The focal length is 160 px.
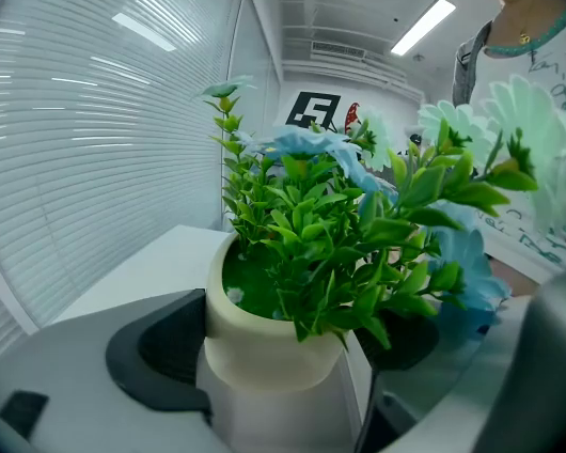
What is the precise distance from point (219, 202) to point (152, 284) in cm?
84.2

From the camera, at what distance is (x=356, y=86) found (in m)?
2.362

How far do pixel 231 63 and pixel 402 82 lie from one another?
3.346 m

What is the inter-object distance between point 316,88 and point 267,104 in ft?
5.028

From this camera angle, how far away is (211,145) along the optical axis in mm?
831

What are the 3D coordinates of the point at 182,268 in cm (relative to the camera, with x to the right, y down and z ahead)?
(-25.5, 11.2, 37.0)

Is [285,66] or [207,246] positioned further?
[285,66]

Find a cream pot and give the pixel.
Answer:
(265,346)

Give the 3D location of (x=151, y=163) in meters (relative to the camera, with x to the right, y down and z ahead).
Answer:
(-0.481, -0.217, 0.460)

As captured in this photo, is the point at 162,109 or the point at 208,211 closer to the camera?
the point at 162,109

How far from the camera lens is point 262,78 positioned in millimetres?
1349

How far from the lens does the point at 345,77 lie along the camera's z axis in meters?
2.183

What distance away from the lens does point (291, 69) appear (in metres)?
2.167

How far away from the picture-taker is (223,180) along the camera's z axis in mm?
1066

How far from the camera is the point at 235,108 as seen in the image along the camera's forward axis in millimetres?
968

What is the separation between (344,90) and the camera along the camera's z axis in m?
2.426

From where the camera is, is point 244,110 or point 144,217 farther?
point 244,110

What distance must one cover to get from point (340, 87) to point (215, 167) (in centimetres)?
320.0
